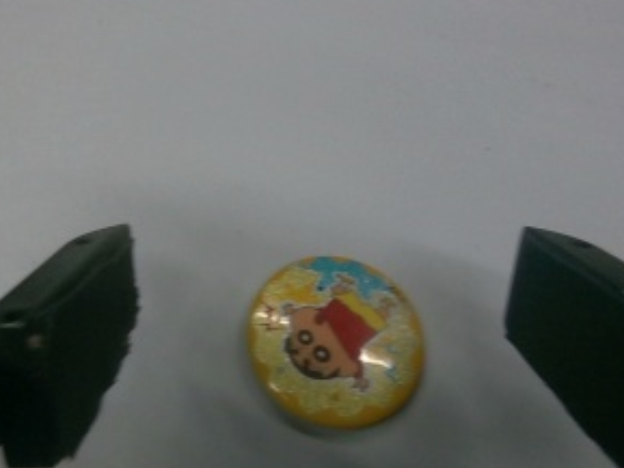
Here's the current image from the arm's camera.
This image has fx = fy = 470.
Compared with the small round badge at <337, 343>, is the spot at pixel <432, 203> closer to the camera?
No.
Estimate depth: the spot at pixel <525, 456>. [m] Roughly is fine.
Approximately 0.12 metres.
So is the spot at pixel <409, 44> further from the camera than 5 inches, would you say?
Yes.
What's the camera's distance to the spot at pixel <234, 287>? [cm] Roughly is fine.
It's roughly 13 centimetres from the lens.
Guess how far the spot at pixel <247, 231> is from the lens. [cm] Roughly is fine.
Close to 14 centimetres.
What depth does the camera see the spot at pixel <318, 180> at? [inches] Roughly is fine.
6 inches from the camera.
